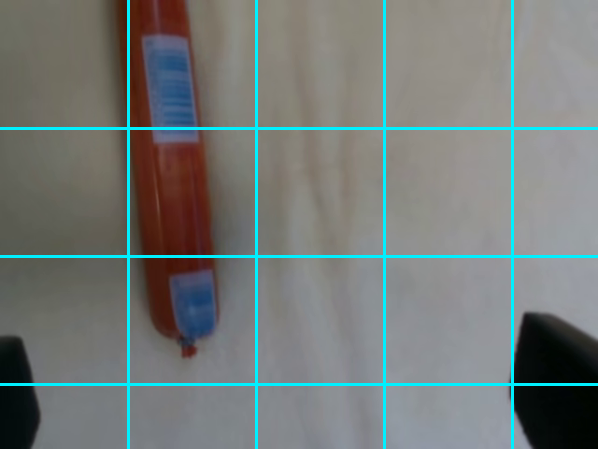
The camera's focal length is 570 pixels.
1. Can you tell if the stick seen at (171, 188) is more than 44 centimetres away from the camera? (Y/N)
N
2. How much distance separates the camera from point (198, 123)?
22.3 centimetres
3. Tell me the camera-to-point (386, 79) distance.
24.4 centimetres
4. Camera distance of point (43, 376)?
23.5 centimetres
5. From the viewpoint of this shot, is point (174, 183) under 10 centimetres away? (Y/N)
N
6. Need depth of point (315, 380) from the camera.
24.2 centimetres
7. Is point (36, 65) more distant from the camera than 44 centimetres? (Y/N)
N
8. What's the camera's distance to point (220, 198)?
24.0 centimetres
